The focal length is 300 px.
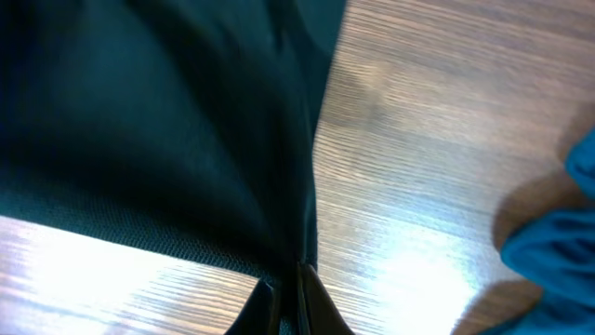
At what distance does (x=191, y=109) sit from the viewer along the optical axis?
25.0cm

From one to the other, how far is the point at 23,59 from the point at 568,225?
1.509 ft

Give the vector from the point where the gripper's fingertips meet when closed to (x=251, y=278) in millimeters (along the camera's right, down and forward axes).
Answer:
(-46, 85, 228)

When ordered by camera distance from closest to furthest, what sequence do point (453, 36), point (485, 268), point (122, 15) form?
point (453, 36) → point (122, 15) → point (485, 268)

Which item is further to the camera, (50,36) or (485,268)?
(485,268)

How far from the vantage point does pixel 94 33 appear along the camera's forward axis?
0.243m

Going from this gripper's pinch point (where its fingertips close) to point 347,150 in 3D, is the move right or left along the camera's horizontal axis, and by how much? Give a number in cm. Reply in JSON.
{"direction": "right", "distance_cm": 4.5}

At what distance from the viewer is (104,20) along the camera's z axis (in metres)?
0.241

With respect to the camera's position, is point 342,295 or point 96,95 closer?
point 96,95

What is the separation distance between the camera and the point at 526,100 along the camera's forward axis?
0.226 m

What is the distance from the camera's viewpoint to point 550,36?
0.210 m

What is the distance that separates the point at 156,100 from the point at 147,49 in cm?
4.1

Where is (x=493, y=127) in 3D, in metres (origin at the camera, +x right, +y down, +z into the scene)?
(0.157, -0.031, 0.236)

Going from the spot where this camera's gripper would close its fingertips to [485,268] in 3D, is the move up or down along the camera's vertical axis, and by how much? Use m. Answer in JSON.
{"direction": "down", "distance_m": 0.061}

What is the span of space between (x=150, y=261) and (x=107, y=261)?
55 millimetres

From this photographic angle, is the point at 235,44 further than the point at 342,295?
No

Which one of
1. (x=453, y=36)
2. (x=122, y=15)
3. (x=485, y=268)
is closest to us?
(x=453, y=36)

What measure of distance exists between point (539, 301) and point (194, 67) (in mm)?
379

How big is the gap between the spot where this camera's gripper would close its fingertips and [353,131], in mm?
177

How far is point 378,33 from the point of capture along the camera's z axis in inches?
8.80

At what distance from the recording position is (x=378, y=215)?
276 millimetres

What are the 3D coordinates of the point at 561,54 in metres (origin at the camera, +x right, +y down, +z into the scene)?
(0.190, -0.080, 0.213)

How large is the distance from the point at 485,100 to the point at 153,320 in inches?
16.59

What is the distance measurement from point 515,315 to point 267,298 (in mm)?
340

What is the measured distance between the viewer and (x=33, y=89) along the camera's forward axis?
10.13 inches

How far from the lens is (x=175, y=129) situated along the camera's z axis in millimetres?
251

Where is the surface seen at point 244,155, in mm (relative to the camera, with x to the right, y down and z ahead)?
(-42, -9, 252)
